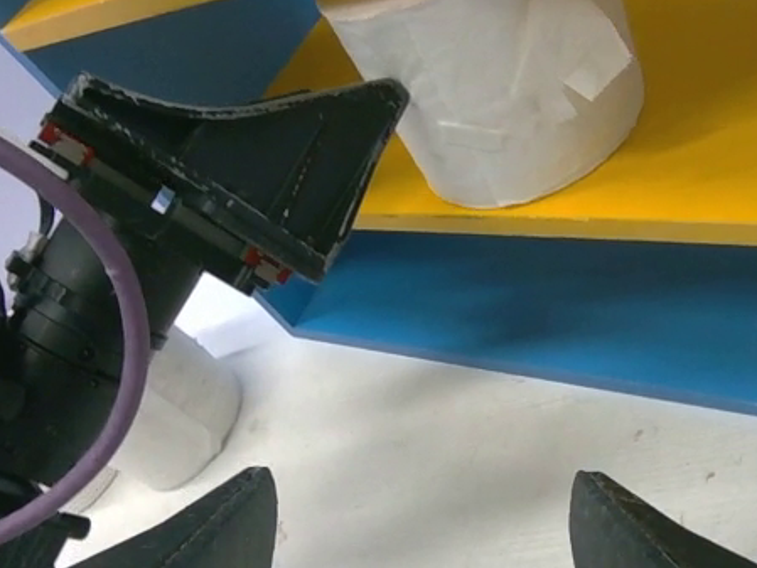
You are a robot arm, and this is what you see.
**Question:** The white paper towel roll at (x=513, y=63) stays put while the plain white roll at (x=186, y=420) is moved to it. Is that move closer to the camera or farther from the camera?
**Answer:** closer

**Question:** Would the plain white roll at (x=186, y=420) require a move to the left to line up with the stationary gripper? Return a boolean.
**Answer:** False

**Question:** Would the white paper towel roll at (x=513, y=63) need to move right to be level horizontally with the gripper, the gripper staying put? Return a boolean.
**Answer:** False

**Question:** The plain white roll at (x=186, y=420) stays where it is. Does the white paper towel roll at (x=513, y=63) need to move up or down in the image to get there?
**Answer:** down

